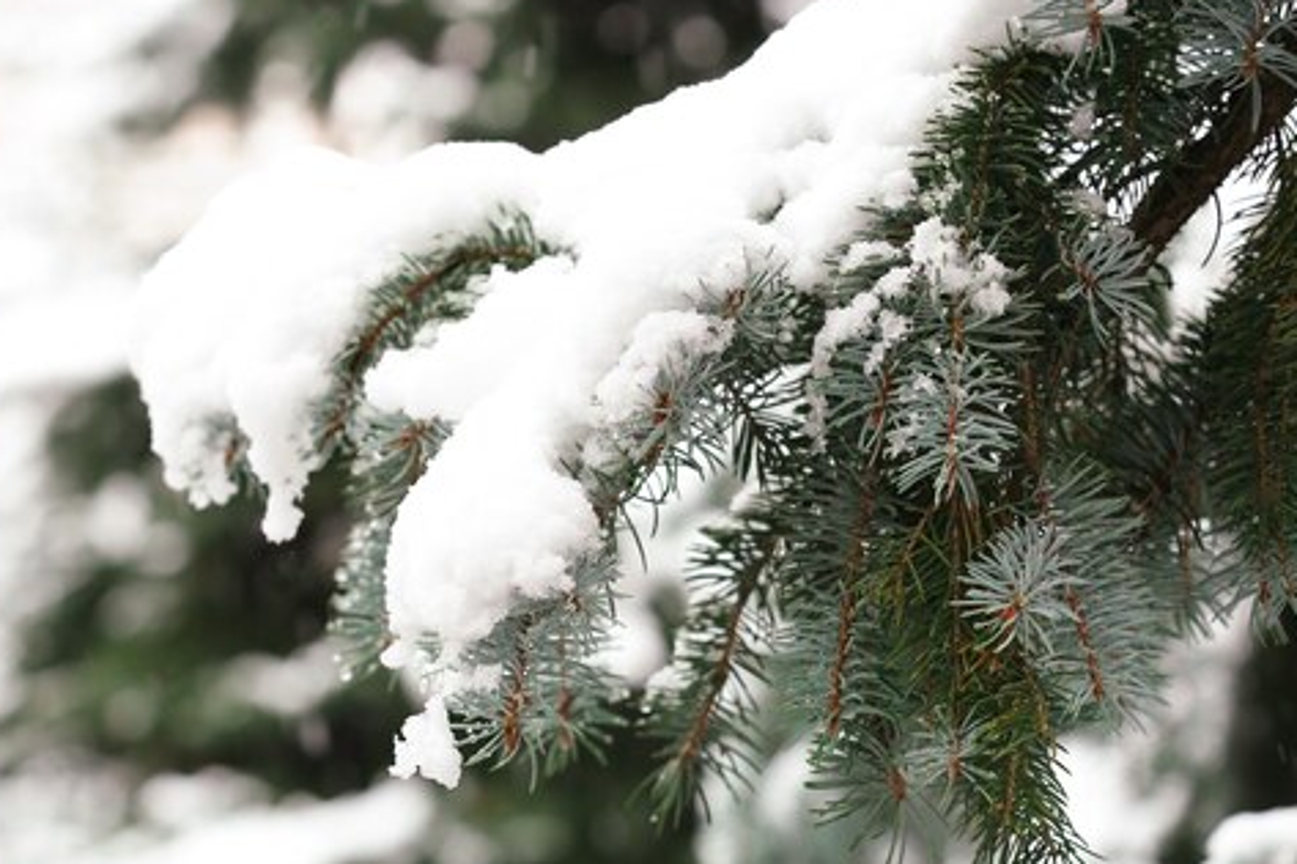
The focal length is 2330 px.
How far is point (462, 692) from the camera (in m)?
0.761
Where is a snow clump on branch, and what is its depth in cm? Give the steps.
Pixel: (552, 311)
Opposite edges: (174, 484), (1021, 6)
Size in pixels = √((1021 − 174)² + (484 − 6)²) = 973 px
Physical size ≈ 35.0 cm
Distance = focal length × physical size ÷ size in pixels = 2330 × 35.0 ÷ 973 = 83.8 cm
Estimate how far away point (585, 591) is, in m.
0.762
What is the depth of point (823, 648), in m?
0.815
